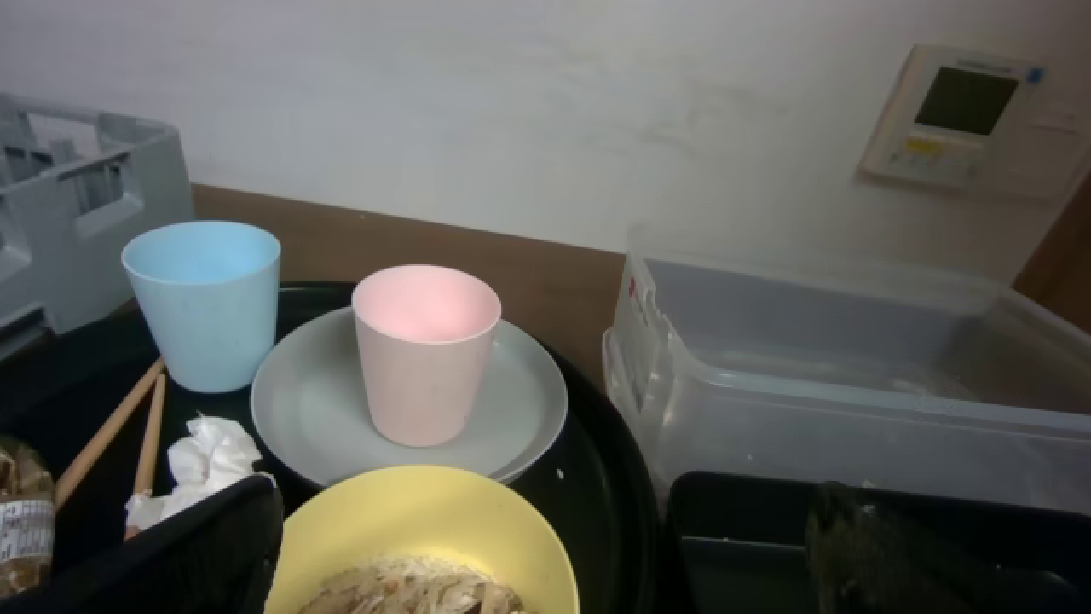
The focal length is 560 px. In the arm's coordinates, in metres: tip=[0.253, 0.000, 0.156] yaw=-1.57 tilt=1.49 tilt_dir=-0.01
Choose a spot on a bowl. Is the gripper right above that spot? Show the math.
Bowl: pixel (415, 510)
Spot straight below the gripper: below the image
Gap right in the image ≈ -0.036 m
Gap up in the image ≈ 0.107 m
Image right, in the arm's axes = (cos(yaw), sin(yaw)) = (cos(-1.57), sin(-1.57)) = (0.001, -1.000)
Image up, in the arm's axes = (-sin(yaw), cos(yaw)) = (1.000, 0.001)
Move = gap right × image right + gap up × image up = -0.036 × (0.001, -1.000) + 0.107 × (1.000, 0.001) = (0.107, 0.036) m
Goal = tip + move = (0.253, 0.000) + (0.107, 0.036) = (0.360, 0.036) m
Length of the move = √(0.107² + 0.036²) = 0.113 m
Lined up (within 0.02 m)? 0.113 ≥ 0.02, so no
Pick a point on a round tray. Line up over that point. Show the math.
Round tray: pixel (65, 382)
Spot straight below the gripper: below the image
Gap right in the image ≈ -0.253 m
Gap up in the image ≈ 0.186 m
Image right, in the arm's axes = (cos(yaw), sin(yaw)) = (cos(-1.57), sin(-1.57)) = (0.001, -1.000)
Image up, in the arm's axes = (-sin(yaw), cos(yaw)) = (1.000, 0.001)
Move = gap right × image right + gap up × image up = -0.253 × (0.001, -1.000) + 0.186 × (1.000, 0.001) = (0.186, 0.253) m
Goal = tip + move = (0.253, 0.000) + (0.186, 0.253) = (0.439, 0.253) m
Length of the move = √(0.186² + 0.253²) = 0.314 m
Lined up already (within 0.02 m)? 0.314 ≥ 0.02, so no
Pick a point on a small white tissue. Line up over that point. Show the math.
Small white tissue: pixel (213, 457)
Spot straight below the gripper: below the image
Gap right in the image ≈ -0.126 m
Gap up in the image ≈ 0.110 m
Image right, in the arm's axes = (cos(yaw), sin(yaw)) = (cos(-1.57), sin(-1.57)) = (0.001, -1.000)
Image up, in the arm's axes = (-sin(yaw), cos(yaw)) = (1.000, 0.001)
Move = gap right × image right + gap up × image up = -0.126 × (0.001, -1.000) + 0.110 × (1.000, 0.001) = (0.110, 0.126) m
Goal = tip + move = (0.253, 0.000) + (0.110, 0.126) = (0.363, 0.126) m
Length of the move = √(0.110² + 0.126²) = 0.167 m
Lined up already (within 0.02 m)? 0.167 ≥ 0.02, so no
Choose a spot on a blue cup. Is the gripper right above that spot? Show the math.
Blue cup: pixel (202, 265)
Spot straight below the gripper: below the image
Gap right in the image ≈ -0.196 m
Gap up in the image ≈ 0.239 m
Image right, in the arm's axes = (cos(yaw), sin(yaw)) = (cos(-1.57), sin(-1.57)) = (0.001, -1.000)
Image up, in the arm's axes = (-sin(yaw), cos(yaw)) = (1.000, 0.001)
Move = gap right × image right + gap up × image up = -0.196 × (0.001, -1.000) + 0.239 × (1.000, 0.001) = (0.239, 0.196) m
Goal = tip + move = (0.253, 0.000) + (0.239, 0.196) = (0.492, 0.196) m
Length of the move = √(0.239² + 0.196²) = 0.309 m
Lined up (within 0.02 m)? 0.309 ≥ 0.02, so no
